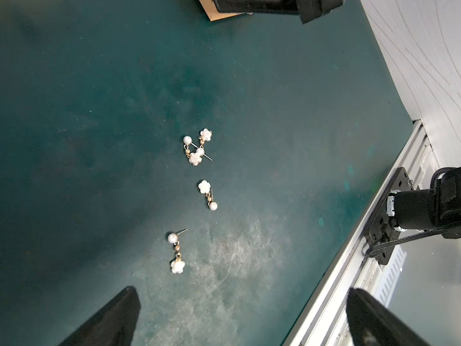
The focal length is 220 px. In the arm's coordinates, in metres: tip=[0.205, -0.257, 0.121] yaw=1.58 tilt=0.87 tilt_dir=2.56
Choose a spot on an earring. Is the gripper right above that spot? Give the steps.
Earring: at (205, 186)
Going straight down, the gripper lands at: (175, 268)
Gap right in the picture ≈ 0.024 m
Gap up in the picture ≈ 0.070 m
Picture right, in the arm's axes = (cos(yaw), sin(yaw)) = (cos(1.58), sin(1.58)) = (-0.009, 1.000)
Picture up, in the arm's axes = (-sin(yaw), cos(yaw)) = (-1.000, -0.009)
Move = gap right × picture right + gap up × picture up = 0.024 × (-0.009, 1.000) + 0.070 × (-1.000, -0.009) = (-0.070, 0.023) m
New position = tip + move = (0.205, -0.257) + (-0.070, 0.023) = (0.135, -0.234) m
Length of the move = √((-0.070)² + 0.023²) = 0.074 m
Lined up (within 0.02 m)? 0.074 ≥ 0.02, so no
